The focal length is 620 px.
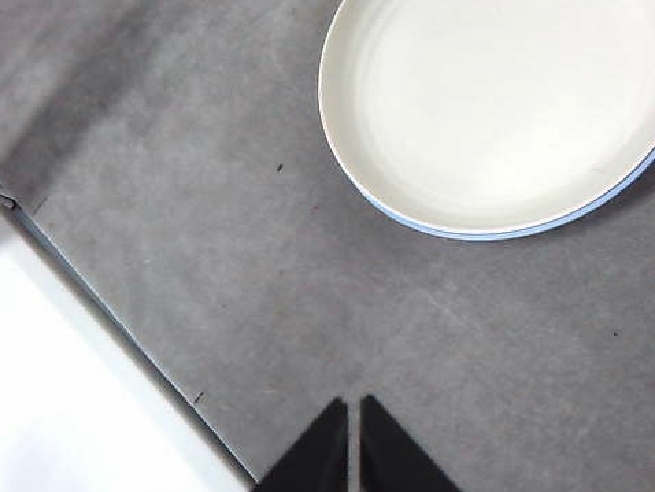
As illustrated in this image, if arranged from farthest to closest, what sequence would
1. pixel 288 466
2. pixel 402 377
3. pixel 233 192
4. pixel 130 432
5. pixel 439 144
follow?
pixel 233 192 > pixel 130 432 > pixel 439 144 > pixel 402 377 > pixel 288 466

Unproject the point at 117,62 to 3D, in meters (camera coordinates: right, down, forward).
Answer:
(-0.167, -0.146, 0.508)

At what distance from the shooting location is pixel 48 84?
531mm

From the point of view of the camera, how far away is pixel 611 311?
304 millimetres

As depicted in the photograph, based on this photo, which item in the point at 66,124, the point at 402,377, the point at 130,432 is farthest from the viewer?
the point at 66,124

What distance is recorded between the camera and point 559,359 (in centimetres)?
30.7

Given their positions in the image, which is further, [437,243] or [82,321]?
[82,321]

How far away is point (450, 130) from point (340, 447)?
0.963 ft

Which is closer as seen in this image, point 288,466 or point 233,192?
point 288,466

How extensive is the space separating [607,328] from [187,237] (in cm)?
26.9

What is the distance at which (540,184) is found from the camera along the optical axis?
333 mm

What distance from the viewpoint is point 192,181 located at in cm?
43.9

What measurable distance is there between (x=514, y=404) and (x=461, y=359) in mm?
36

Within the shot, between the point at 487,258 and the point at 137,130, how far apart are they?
0.28 m

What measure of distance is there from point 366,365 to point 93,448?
18.8 centimetres

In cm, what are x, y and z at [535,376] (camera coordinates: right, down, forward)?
(10.6, 6.6, 30.9)

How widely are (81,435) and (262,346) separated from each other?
0.449 feet

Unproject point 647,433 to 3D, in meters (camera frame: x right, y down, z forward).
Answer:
(0.149, 0.088, 0.282)

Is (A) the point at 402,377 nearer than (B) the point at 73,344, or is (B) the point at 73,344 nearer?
(A) the point at 402,377

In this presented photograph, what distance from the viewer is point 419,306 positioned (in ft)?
1.14

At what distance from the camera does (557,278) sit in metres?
0.32

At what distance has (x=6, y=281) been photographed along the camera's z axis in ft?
1.55

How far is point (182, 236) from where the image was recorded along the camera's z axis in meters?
0.43
